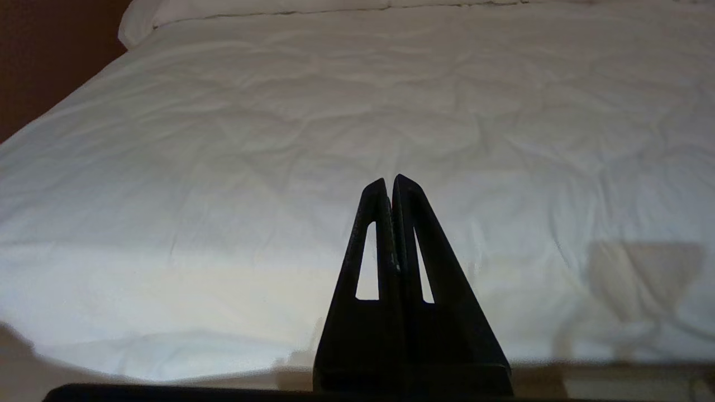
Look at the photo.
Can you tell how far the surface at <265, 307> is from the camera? 49 centimetres
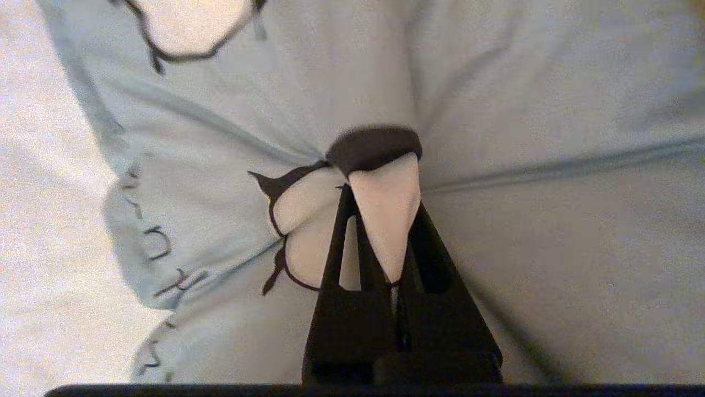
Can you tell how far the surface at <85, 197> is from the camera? 25 centimetres
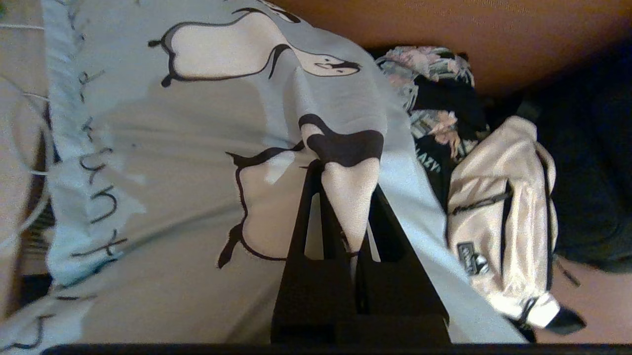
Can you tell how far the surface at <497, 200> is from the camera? 42 centimetres
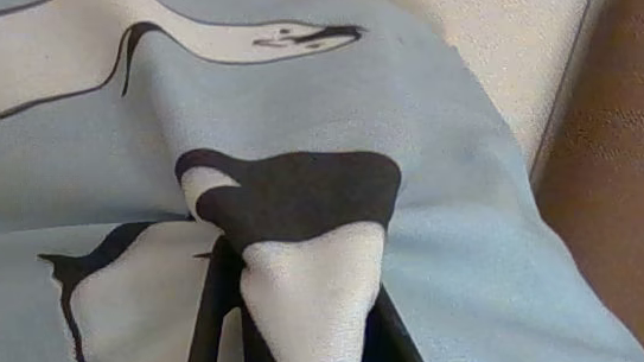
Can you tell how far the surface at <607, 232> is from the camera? 54 centimetres
